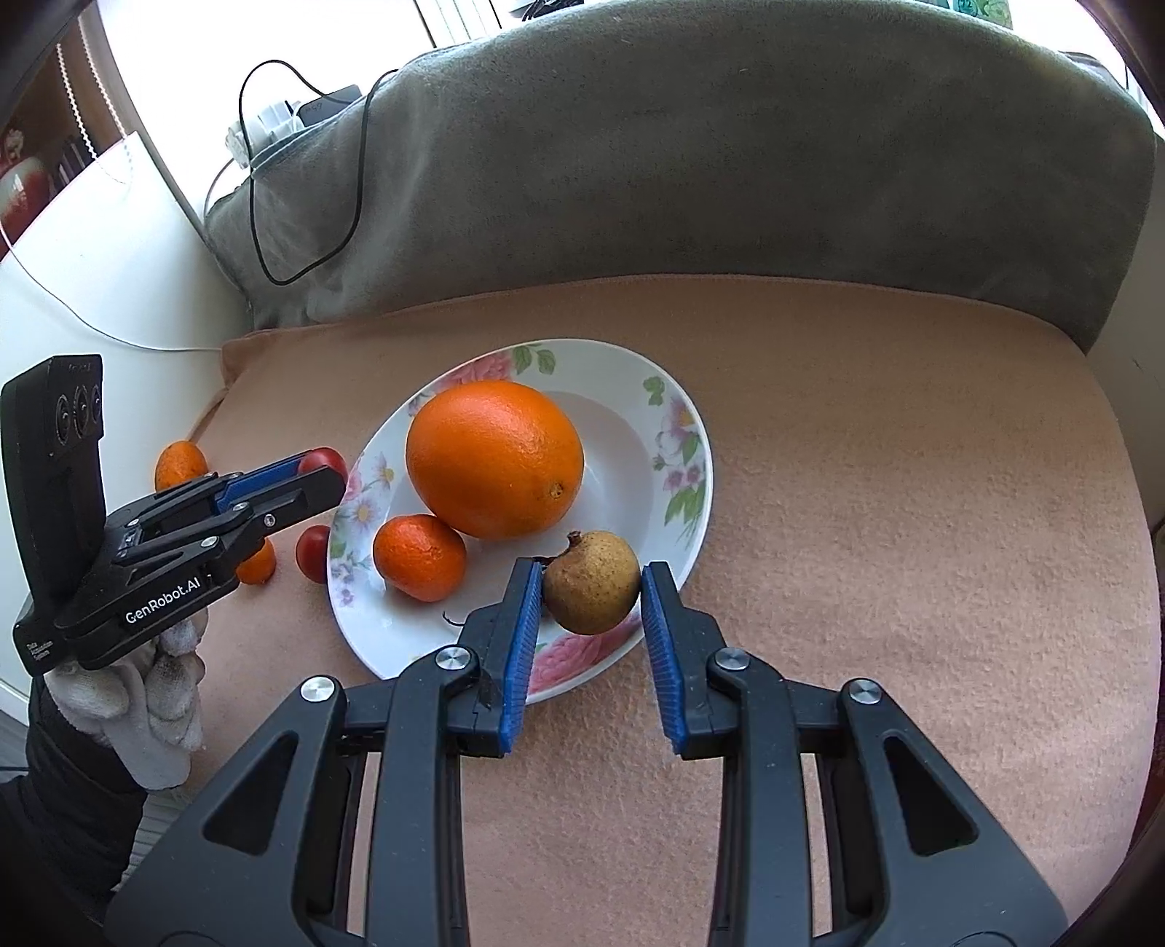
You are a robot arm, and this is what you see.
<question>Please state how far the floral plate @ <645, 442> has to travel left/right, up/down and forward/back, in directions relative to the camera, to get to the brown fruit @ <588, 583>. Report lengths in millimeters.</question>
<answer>24 mm to the left, 39 mm down and 75 mm back</answer>
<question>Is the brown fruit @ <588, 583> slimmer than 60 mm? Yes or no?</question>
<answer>yes</answer>
